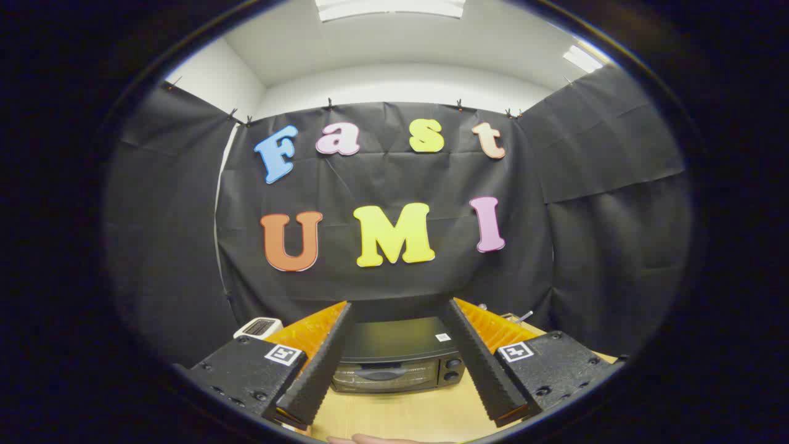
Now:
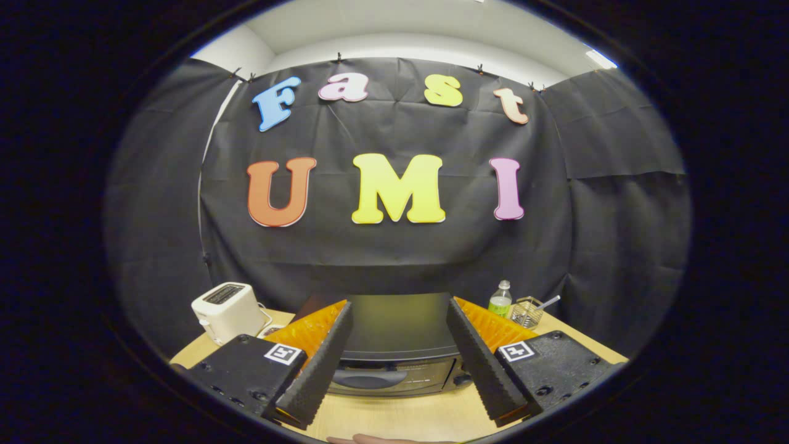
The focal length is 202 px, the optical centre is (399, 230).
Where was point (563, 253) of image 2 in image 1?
[546, 272]
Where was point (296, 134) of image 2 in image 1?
[300, 188]
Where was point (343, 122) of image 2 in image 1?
[341, 176]
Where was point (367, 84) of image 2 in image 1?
[358, 136]
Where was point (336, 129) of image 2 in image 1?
[336, 183]
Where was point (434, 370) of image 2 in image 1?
[427, 368]
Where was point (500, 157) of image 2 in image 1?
[480, 196]
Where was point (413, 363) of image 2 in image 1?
[410, 363]
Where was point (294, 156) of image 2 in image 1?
[301, 209]
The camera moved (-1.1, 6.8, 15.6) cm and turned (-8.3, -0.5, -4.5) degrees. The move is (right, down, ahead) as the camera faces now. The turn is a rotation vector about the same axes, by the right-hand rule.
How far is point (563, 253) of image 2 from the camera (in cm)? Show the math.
Same point in image 1: (546, 272)
Lens distortion: too large to triangulate
Depth ≈ 76.9 cm
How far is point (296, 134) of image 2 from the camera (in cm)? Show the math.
Same point in image 1: (300, 188)
Lens distortion: too large to triangulate
Depth ≈ 67.0 cm
